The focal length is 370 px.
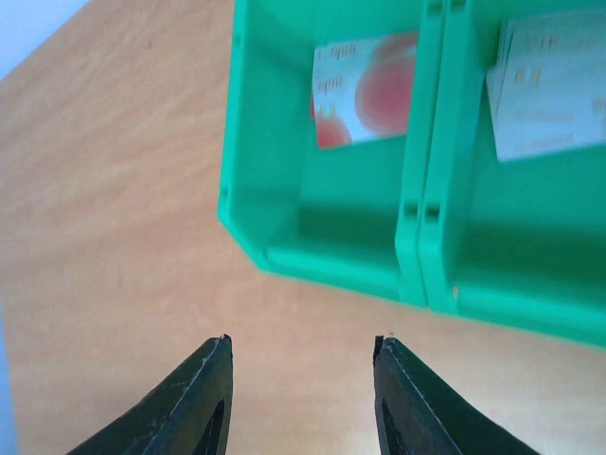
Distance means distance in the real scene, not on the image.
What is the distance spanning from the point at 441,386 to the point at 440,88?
0.13 m

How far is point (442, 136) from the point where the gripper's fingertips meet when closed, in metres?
0.11

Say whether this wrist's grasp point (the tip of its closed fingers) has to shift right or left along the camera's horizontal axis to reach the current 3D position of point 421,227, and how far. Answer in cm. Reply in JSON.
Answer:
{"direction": "right", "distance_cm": 5.3}

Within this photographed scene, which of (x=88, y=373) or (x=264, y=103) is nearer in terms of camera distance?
(x=264, y=103)

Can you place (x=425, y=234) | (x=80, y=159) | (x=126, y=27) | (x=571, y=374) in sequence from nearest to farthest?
(x=425, y=234)
(x=571, y=374)
(x=126, y=27)
(x=80, y=159)

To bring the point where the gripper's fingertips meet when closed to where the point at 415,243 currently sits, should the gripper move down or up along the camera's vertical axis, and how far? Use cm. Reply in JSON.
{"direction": "up", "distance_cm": 2.6}

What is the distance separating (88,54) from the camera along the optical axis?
42.8 centimetres

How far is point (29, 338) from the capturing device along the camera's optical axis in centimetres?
51.6

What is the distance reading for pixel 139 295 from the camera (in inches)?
15.37

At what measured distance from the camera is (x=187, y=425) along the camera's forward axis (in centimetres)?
6.6

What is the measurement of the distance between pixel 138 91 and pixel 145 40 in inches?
2.02

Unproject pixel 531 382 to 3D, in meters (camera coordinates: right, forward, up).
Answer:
(0.133, 0.212, -0.091)

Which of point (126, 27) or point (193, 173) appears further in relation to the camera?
point (126, 27)

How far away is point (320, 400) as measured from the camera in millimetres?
283

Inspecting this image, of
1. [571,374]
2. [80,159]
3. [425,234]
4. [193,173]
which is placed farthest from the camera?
[80,159]

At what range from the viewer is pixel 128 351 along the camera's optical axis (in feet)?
1.32

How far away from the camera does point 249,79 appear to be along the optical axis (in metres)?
0.22

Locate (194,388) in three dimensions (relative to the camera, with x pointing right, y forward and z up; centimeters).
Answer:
(-2.0, 6.9, -3.0)

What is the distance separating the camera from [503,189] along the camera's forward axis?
214mm

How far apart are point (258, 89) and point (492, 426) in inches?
8.40

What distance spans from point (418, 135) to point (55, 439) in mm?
589

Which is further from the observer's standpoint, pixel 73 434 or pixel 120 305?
pixel 73 434

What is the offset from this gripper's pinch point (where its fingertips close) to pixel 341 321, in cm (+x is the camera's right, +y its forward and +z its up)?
(2.9, 17.7, -3.7)

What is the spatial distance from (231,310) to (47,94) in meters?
0.39

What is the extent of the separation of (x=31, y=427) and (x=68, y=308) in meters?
0.21

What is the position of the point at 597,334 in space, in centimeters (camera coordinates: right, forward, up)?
(13.2, 16.4, -4.9)

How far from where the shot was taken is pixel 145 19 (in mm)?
375
